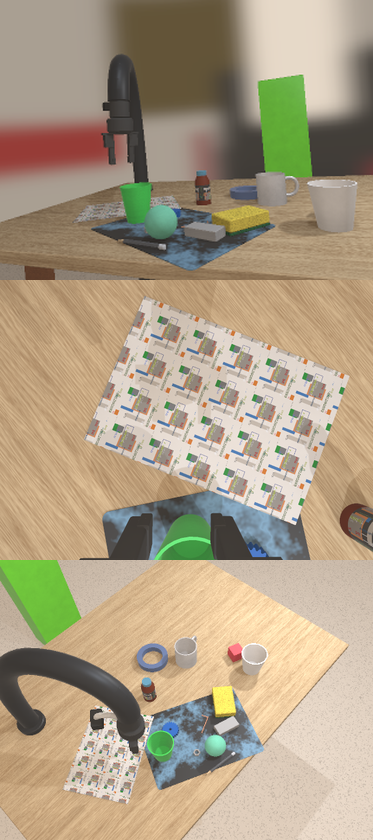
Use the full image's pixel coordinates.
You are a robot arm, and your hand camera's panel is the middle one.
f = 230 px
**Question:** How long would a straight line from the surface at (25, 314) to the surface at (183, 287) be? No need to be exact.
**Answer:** Approx. 0.22 metres

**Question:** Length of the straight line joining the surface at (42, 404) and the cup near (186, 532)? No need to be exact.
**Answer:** Approx. 0.25 metres

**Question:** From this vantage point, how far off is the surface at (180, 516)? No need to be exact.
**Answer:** Approx. 0.29 metres

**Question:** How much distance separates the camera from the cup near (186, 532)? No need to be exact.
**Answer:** Approx. 0.22 metres

